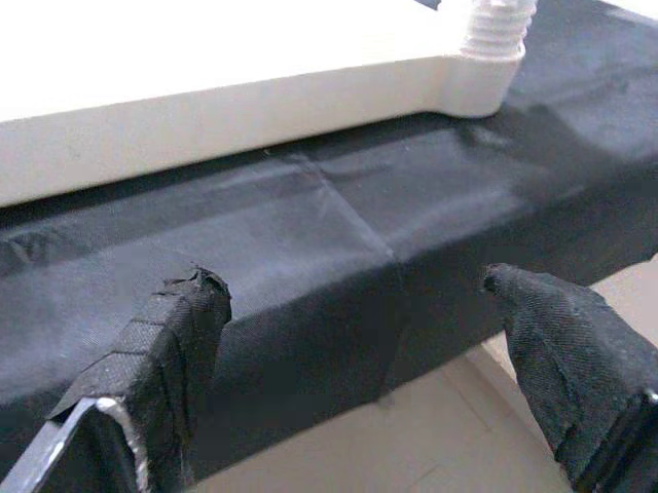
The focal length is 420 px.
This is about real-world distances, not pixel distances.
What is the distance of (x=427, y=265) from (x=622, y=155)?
0.534 feet

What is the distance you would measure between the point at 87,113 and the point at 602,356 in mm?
198

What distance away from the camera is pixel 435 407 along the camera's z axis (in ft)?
2.717

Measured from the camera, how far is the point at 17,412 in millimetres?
140

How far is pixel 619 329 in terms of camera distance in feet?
0.239

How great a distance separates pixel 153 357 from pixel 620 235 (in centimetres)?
32.0

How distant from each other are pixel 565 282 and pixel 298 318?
0.368ft

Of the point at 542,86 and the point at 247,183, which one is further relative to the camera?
the point at 542,86

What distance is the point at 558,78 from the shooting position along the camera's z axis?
0.336 meters

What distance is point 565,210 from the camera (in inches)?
9.37

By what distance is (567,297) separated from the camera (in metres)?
0.082

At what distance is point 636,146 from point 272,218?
24.3 cm

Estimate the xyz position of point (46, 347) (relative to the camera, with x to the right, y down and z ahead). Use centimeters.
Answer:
(-10.2, 3.6, 14.9)

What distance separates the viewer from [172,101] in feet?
0.622

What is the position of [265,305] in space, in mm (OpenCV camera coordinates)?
(-27, 24, 174)

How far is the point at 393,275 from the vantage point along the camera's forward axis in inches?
7.68

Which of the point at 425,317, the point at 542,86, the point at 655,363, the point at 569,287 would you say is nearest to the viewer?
the point at 655,363

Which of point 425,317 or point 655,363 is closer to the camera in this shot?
point 655,363

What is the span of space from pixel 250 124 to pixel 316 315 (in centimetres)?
10.6

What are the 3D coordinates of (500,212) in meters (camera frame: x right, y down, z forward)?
(0.091, -0.019, 0.221)

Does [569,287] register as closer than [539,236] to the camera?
Yes

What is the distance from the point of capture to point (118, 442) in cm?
6.2

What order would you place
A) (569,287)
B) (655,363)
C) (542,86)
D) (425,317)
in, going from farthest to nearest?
(542,86), (425,317), (569,287), (655,363)
